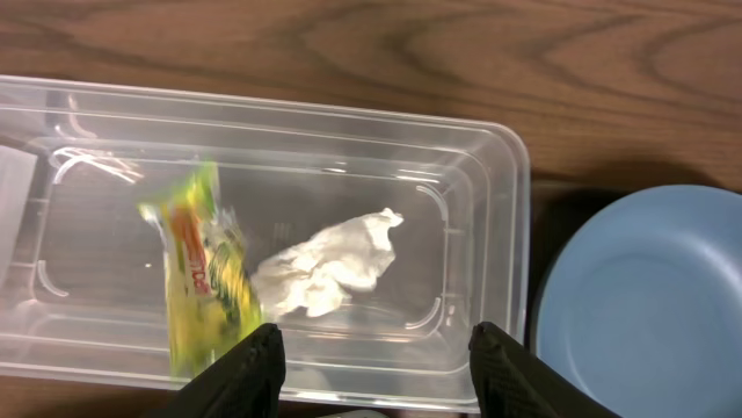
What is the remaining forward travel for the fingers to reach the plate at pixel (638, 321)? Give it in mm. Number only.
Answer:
137
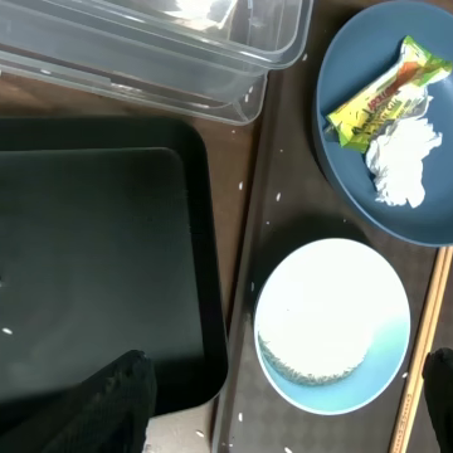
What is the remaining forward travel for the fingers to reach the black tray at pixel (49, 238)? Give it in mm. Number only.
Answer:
167
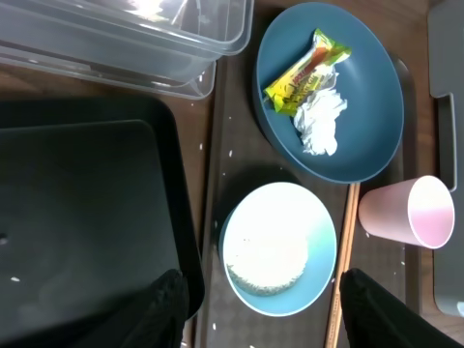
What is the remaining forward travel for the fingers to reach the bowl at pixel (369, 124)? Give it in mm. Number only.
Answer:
313
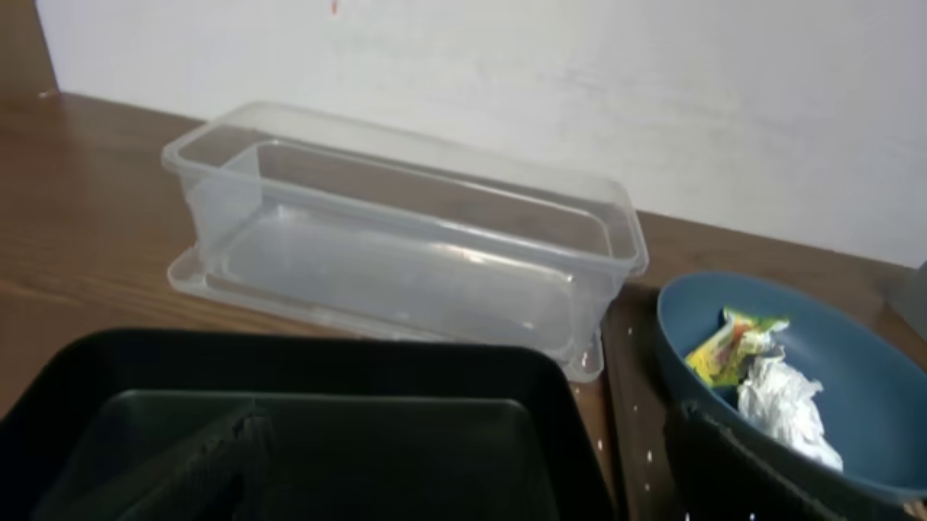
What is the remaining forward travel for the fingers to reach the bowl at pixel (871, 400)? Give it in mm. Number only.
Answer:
197
